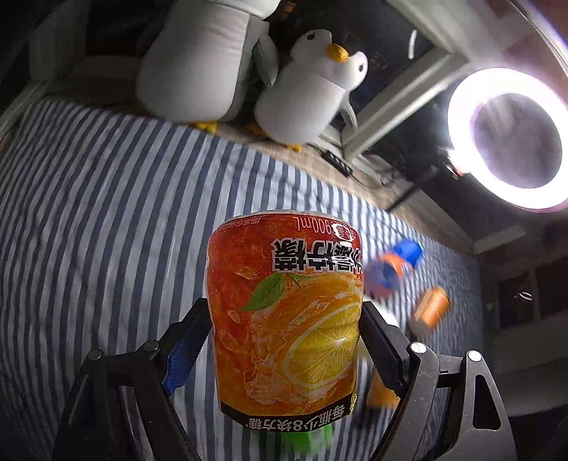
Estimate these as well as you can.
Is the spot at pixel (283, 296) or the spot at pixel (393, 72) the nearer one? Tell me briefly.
The spot at pixel (283, 296), it seems.
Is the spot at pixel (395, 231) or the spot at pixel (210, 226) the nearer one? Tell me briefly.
The spot at pixel (210, 226), it seems.
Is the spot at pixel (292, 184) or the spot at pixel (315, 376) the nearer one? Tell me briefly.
The spot at pixel (315, 376), it seems.
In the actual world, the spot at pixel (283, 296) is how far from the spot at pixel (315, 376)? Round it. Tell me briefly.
4 centimetres
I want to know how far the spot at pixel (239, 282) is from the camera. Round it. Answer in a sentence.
The spot at pixel (239, 282) sits about 8 centimetres away.
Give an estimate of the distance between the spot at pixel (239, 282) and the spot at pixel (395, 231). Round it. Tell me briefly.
Close to 42 centimetres.
